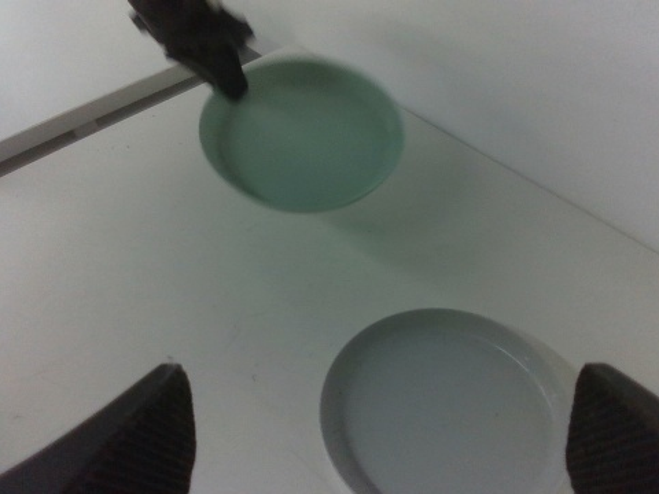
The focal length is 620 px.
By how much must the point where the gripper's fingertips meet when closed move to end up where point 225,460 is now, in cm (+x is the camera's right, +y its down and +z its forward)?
(-8.5, 12.3, 33.5)

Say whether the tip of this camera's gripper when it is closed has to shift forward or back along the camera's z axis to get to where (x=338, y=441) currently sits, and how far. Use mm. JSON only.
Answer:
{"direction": "forward", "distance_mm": 334}

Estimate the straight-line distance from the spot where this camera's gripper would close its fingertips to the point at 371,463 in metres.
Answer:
0.351

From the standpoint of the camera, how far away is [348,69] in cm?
58.9

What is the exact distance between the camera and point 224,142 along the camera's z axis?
0.561 m

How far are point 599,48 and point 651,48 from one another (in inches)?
1.77

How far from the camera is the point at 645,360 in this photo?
0.515 meters

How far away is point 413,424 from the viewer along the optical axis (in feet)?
1.538

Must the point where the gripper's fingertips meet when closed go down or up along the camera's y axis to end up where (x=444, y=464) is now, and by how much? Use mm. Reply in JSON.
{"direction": "down", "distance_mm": 124}

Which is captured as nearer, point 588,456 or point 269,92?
point 588,456

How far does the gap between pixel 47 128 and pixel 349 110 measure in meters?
0.387

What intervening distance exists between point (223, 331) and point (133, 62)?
1.557 feet

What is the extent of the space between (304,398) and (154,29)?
1.037ft

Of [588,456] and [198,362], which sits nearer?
[588,456]

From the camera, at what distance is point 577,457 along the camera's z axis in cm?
11.5

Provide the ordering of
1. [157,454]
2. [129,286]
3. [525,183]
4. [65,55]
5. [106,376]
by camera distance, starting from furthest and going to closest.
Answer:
1. [65,55]
2. [525,183]
3. [129,286]
4. [106,376]
5. [157,454]

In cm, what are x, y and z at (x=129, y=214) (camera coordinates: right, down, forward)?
(-20.3, -3.3, 63.7)

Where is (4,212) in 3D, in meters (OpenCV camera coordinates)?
(-0.330, -0.036, 0.640)

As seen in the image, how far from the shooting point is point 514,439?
46.0 centimetres

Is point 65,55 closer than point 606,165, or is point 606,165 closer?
point 606,165

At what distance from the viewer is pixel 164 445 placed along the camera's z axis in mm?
102

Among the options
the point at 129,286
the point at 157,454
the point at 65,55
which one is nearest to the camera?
the point at 157,454

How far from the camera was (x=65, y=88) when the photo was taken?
0.791 m

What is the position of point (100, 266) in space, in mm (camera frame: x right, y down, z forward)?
(-214, 19, 586)

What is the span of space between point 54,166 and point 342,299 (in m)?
0.370

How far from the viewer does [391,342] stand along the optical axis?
51.3cm

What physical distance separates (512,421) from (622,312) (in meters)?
0.165
